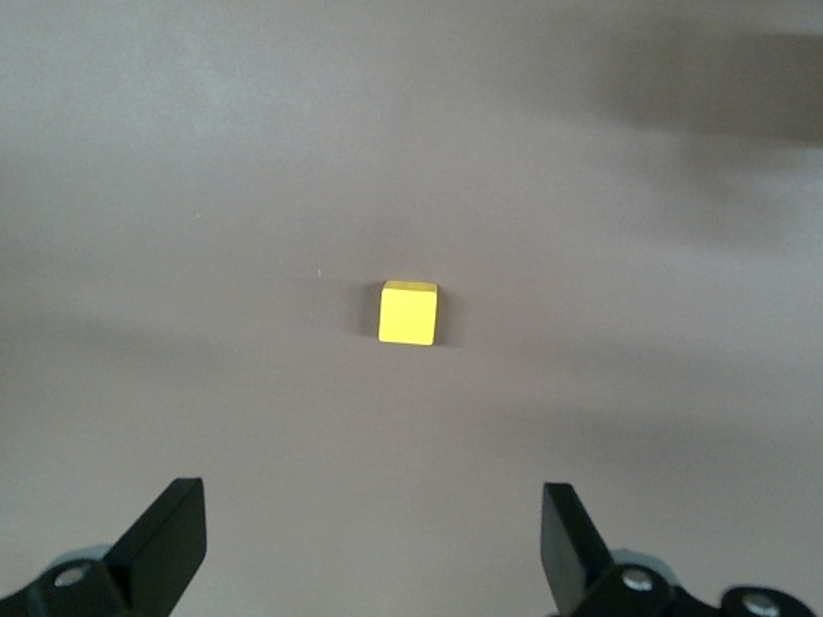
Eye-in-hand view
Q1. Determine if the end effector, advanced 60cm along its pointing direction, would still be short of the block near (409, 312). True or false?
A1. False.

